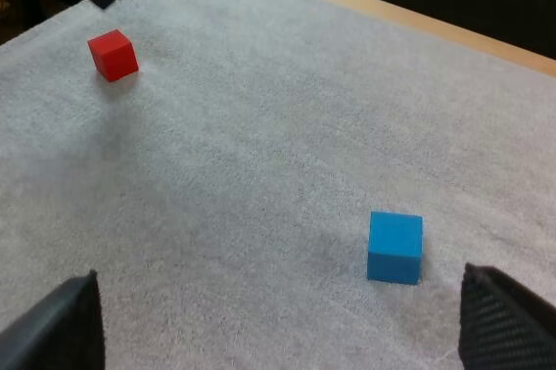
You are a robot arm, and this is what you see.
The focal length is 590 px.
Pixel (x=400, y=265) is 2.4 centimetres above the table.
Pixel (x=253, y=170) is 0.0 centimetres above the table.
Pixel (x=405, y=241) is 3.7 centimetres above the table.
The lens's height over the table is 42.3 centimetres.
